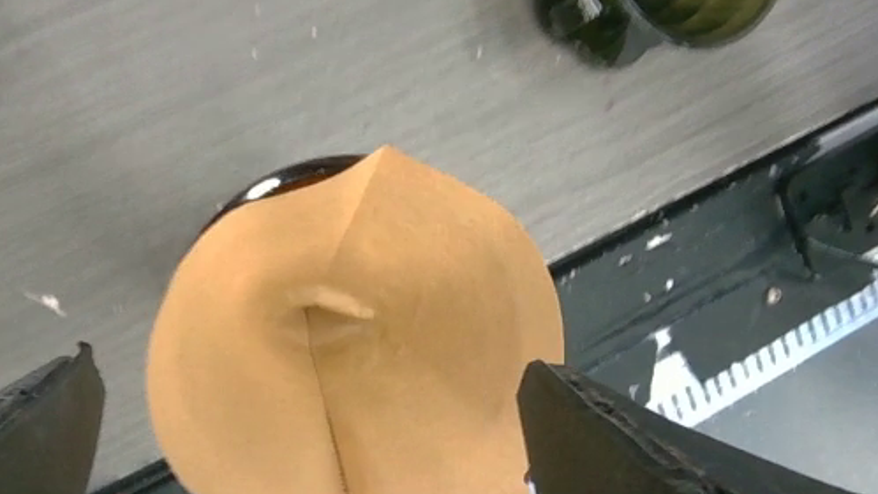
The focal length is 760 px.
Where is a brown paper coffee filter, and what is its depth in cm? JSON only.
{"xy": [360, 316], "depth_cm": 26.0}
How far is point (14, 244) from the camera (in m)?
0.385
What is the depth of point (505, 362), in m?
0.214
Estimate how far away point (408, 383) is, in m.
0.237
